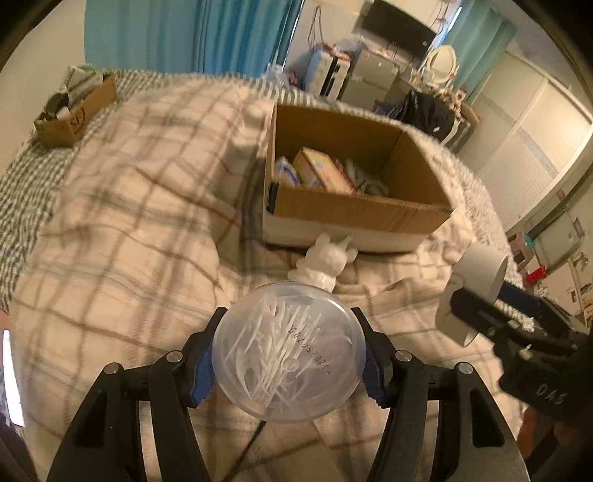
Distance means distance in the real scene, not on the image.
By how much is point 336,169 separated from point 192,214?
0.215 metres

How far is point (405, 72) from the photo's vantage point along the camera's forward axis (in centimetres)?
150.8

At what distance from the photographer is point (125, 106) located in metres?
0.300

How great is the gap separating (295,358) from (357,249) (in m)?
0.208

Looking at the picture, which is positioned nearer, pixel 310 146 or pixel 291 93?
pixel 310 146

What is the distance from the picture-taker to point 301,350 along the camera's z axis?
3.34 inches

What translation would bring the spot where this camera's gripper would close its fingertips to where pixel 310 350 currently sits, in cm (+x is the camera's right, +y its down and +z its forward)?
(0.9, 0.4, -4.5)

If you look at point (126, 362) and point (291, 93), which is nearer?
point (126, 362)

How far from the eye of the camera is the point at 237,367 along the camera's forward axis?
0.082 meters

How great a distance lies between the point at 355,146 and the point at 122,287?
1.235ft

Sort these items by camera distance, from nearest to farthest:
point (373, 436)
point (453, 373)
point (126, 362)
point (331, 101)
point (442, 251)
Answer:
point (453, 373) → point (126, 362) → point (373, 436) → point (442, 251) → point (331, 101)

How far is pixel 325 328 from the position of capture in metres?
0.090

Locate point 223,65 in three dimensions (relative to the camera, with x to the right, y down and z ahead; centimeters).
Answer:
(-65.3, -188.9, 165.3)

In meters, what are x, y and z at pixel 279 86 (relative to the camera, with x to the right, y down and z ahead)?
(-0.024, -0.434, 0.482)

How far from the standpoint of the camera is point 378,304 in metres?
0.250

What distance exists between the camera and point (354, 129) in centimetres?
31.5

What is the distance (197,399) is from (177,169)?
0.802ft

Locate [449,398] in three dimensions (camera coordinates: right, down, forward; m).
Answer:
(0.058, 0.052, 0.054)

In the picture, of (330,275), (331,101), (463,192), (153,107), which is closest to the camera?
(330,275)

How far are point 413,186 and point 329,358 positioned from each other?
0.306 metres

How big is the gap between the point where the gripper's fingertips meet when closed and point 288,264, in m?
0.143

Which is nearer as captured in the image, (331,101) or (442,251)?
(442,251)

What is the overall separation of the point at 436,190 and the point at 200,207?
0.294 metres

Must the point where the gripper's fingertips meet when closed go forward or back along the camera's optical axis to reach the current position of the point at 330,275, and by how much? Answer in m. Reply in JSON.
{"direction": "forward", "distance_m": 0.111}

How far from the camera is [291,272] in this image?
0.256m

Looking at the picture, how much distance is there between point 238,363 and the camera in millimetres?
82

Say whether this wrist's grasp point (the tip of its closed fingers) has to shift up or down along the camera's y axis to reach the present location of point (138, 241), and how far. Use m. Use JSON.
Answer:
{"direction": "up", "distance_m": 0.045}
